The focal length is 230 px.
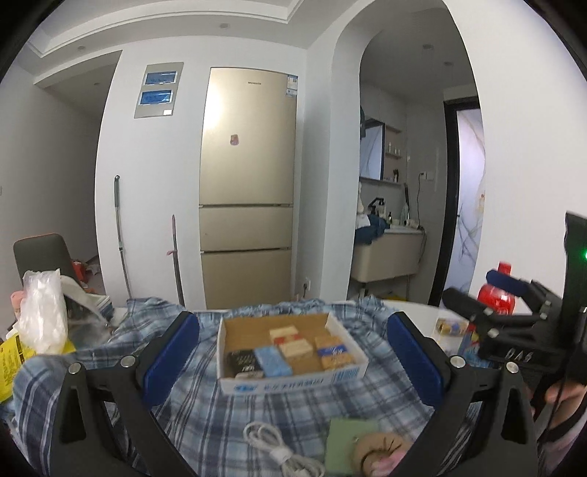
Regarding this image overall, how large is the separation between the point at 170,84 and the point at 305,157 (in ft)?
4.196

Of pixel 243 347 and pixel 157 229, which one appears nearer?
pixel 243 347

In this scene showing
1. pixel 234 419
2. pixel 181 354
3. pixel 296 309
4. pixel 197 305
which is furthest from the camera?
pixel 197 305

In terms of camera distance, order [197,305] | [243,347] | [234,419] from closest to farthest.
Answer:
[234,419] < [243,347] < [197,305]

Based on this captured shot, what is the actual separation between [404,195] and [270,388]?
238.8 centimetres

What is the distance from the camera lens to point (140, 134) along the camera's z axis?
1.235 m

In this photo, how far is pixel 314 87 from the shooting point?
4.750 ft

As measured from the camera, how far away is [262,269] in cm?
128.6

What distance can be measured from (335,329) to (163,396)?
0.429 m

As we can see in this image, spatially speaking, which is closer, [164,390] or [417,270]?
[164,390]

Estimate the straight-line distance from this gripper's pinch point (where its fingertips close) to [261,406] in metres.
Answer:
0.246

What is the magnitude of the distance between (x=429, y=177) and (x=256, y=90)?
1.791m

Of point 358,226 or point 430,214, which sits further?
point 430,214

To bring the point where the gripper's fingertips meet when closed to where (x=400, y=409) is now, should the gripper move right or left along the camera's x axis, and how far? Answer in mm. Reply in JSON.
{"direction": "right", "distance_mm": 165}

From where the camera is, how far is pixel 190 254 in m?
1.584

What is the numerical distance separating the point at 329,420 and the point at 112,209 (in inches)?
72.31

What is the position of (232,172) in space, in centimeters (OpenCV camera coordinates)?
(-31.9, -39.4, 110.6)

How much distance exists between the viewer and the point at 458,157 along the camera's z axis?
153.9cm

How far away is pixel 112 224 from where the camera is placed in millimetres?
1305

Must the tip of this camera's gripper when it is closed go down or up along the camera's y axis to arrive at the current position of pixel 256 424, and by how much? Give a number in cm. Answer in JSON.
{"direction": "down", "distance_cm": 19.2}

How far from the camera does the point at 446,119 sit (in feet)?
5.077

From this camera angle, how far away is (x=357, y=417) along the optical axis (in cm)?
24.9

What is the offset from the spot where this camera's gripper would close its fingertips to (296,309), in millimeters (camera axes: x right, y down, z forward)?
(7, 117, 413)

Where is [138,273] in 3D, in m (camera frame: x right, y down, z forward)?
(-1.211, 0.203, 1.460)

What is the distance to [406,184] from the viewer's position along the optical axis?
216.5 cm

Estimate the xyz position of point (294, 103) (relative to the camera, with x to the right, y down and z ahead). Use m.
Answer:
(0.008, -0.838, 1.119)

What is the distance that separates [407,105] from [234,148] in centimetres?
213.7
